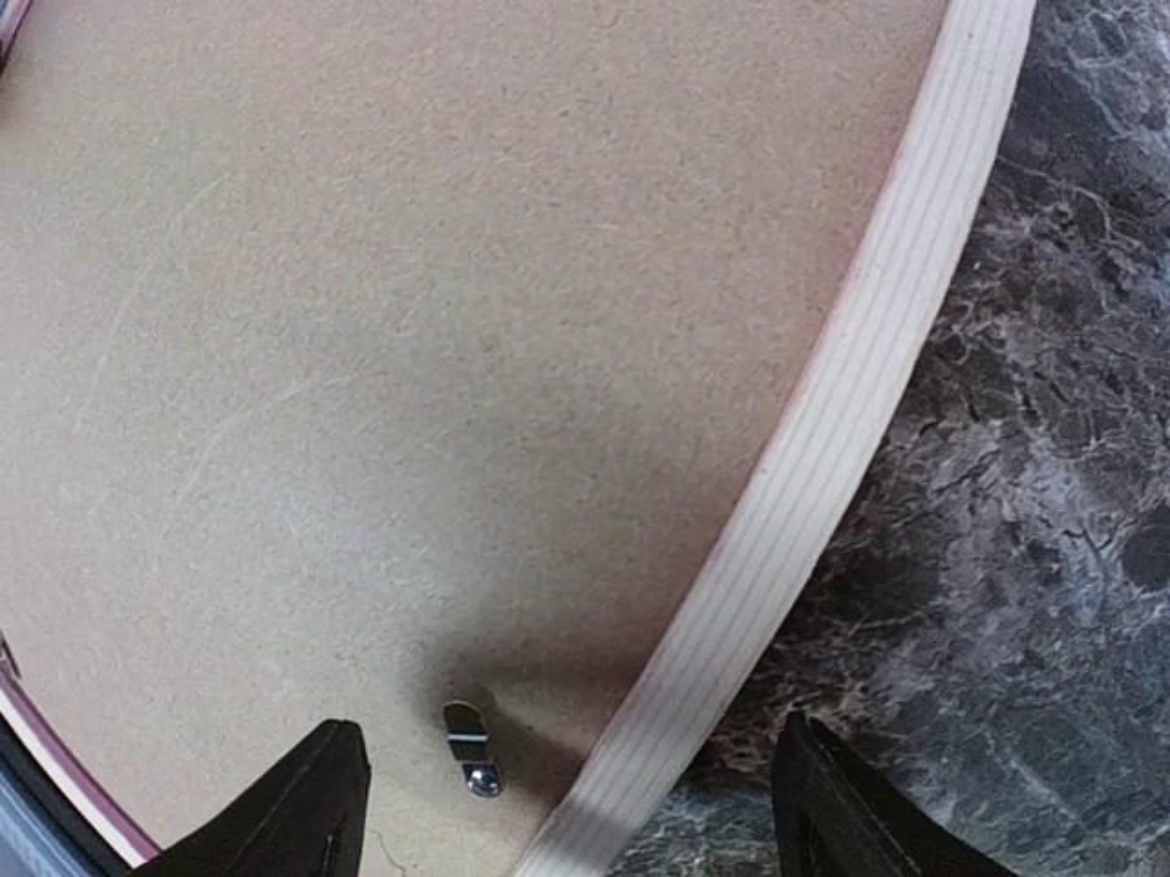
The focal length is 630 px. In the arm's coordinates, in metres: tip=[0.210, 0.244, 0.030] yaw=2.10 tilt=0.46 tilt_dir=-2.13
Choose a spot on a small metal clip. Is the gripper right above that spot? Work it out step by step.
Small metal clip: pixel (465, 722)
Where the gripper would land: (588, 719)
Gap right in the image ~ -0.023 m
Gap up in the image ~ -0.002 m
Image right, in the arm's axes = (cos(yaw), sin(yaw)) = (cos(2.10), sin(2.10)) = (-0.505, 0.863)
Image up, in the arm's axes = (-sin(yaw), cos(yaw)) = (-0.863, -0.505)
Move = gap right * image right + gap up * image up = -0.023 * (-0.505, 0.863) + (-0.002) * (-0.863, -0.505) = (0.013, -0.019) m
Target = tip + move = (0.210, 0.244) + (0.013, -0.019) = (0.223, 0.225) m
Length of the move = sqrt(0.013**2 + (-0.019)**2) = 0.023 m
Lined up (within 0.02 m)? 0.023 >= 0.02, so no
